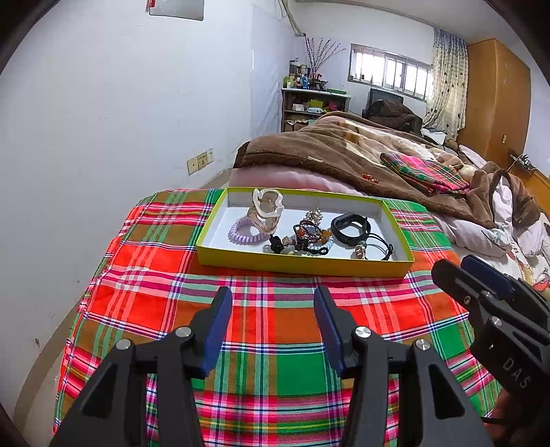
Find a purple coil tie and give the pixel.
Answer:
(245, 234)

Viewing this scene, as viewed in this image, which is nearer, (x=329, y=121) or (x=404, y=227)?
(x=404, y=227)

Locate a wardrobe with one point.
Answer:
[495,97]

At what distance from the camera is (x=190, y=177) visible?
3.833ft

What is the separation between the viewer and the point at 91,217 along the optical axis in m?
0.629

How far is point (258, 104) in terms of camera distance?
1.598m

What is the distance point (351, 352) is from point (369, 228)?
26.3 centimetres

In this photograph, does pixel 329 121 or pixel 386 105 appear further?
pixel 386 105

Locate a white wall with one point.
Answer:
(103, 119)

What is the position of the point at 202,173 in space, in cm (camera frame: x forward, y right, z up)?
(125.6, -44.0, 40.6)

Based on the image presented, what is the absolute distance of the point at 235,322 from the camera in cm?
20.3

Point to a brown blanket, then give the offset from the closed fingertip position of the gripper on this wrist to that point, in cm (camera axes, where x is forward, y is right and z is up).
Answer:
(329, 152), offset (44.8, 17.3, 28.7)

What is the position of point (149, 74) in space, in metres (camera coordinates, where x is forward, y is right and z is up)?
(0.621, -0.550, 0.731)

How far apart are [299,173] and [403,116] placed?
6.991 feet

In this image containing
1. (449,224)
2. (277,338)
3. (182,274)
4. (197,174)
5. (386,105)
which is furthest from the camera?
(386,105)

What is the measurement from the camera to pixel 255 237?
29.1cm

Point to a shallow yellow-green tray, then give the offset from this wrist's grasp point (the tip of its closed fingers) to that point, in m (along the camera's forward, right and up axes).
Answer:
[302,265], offset (0.111, 0.035, 0.002)

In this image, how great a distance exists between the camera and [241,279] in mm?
245

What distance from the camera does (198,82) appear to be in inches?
35.91

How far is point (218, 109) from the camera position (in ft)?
3.832

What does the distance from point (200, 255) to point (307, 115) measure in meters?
2.336

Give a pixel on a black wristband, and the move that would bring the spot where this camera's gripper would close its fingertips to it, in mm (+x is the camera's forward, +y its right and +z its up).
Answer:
(350,228), offset (193, 127, 49)

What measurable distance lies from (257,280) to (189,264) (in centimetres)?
9.2
